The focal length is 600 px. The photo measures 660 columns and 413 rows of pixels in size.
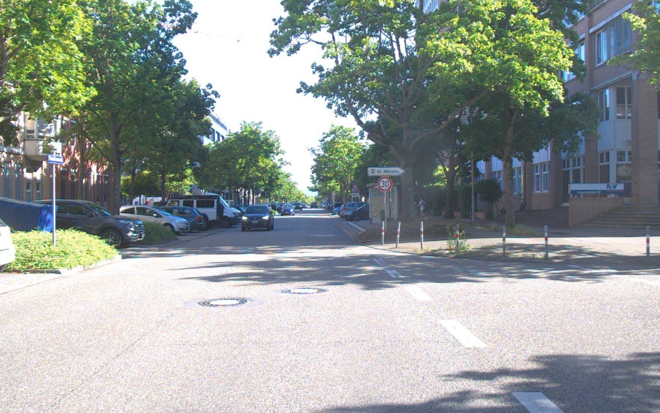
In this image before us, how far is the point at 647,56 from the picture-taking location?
17.1 meters

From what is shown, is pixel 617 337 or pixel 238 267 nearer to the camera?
pixel 617 337

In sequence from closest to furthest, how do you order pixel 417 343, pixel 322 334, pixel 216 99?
1. pixel 417 343
2. pixel 322 334
3. pixel 216 99

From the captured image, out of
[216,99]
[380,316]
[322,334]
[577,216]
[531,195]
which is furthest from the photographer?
[531,195]

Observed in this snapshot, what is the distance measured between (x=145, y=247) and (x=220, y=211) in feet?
45.3

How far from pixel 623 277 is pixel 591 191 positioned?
806 inches

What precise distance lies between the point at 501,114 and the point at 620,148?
872cm

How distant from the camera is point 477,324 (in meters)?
7.37

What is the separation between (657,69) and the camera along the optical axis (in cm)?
1911

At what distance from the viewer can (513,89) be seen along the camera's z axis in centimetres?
2267

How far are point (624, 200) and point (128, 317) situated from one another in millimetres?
34621

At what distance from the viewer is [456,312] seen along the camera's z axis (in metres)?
8.21

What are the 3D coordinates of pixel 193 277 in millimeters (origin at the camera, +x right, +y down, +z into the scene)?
(-2836, 1411, 12506)

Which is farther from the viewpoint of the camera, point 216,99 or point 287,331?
point 216,99

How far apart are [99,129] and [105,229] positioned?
360 inches

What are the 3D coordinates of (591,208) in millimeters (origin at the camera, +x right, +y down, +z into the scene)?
(13381, 106, 30798)

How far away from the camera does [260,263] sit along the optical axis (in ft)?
50.0

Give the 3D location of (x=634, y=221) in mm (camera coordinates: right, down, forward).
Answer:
(14062, 666, 27728)

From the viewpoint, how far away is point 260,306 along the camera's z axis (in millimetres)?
8951

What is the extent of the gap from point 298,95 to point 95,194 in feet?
93.0

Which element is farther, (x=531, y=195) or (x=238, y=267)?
(x=531, y=195)

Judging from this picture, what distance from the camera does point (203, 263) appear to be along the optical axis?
625 inches

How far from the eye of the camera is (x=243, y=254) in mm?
18390
